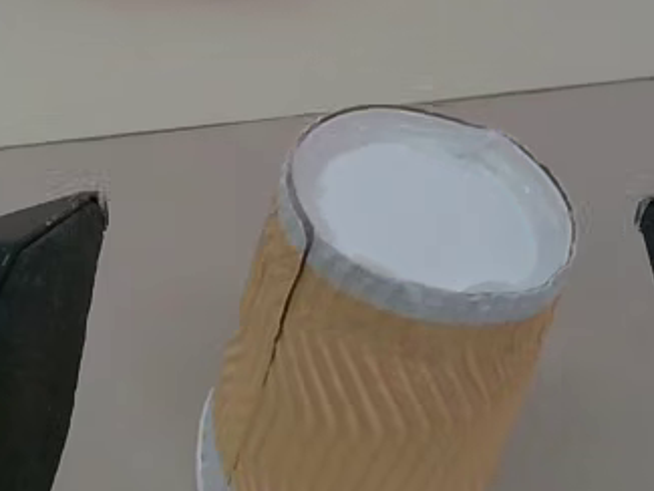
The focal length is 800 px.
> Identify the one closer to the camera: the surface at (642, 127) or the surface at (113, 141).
surface at (113, 141)
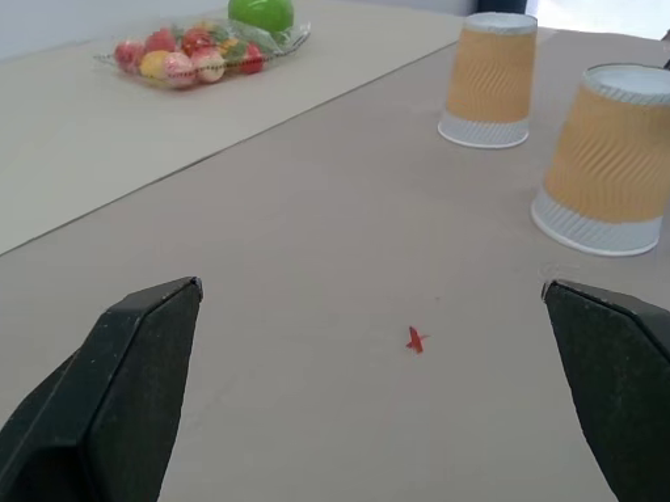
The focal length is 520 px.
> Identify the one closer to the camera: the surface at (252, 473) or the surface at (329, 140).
surface at (252, 473)
